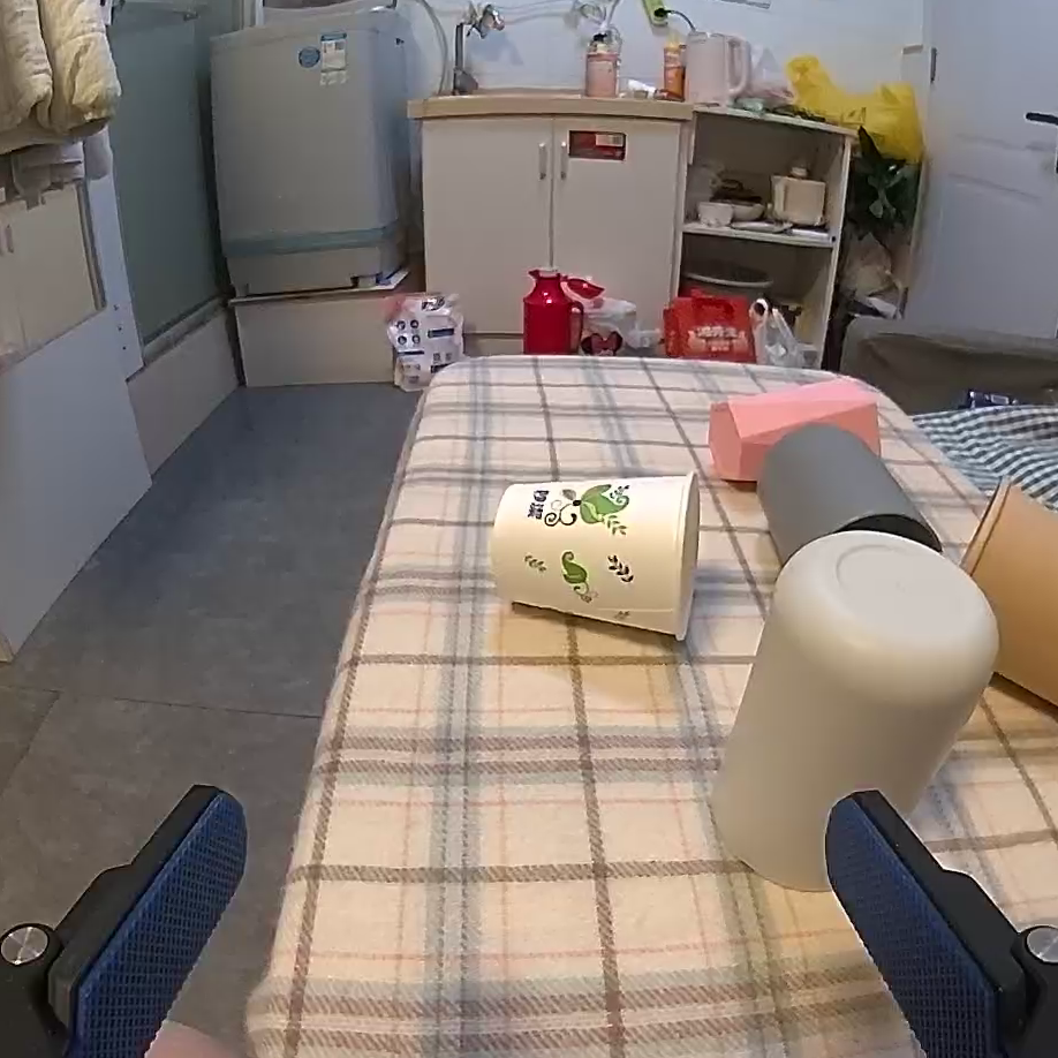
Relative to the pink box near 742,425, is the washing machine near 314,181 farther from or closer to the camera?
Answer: farther
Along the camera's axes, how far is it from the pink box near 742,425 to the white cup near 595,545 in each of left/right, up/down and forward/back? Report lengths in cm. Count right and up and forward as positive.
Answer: (-9.6, -7.7, -11.1)
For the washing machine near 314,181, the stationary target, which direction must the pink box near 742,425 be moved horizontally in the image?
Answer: left
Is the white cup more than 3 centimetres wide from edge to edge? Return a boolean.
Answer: true
